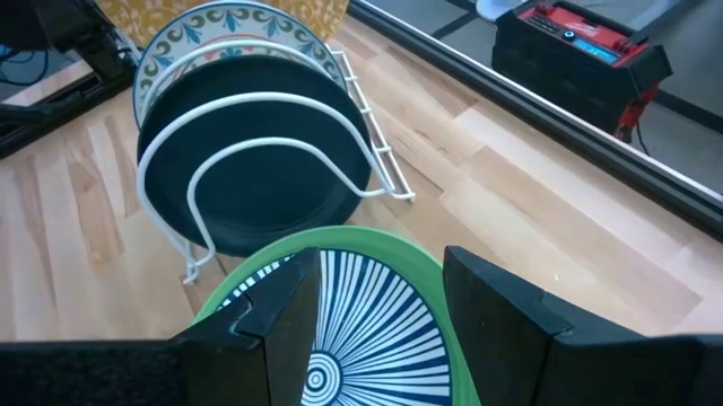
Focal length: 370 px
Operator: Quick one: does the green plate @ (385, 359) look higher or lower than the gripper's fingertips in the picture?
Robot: lower
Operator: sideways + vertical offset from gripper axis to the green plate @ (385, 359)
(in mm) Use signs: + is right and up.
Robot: 9, -161
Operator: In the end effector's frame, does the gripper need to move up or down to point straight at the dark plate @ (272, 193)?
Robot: down
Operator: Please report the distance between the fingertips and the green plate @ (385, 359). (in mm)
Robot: 207
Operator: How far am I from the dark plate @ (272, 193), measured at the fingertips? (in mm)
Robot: 243
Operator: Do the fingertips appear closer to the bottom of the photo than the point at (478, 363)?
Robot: no
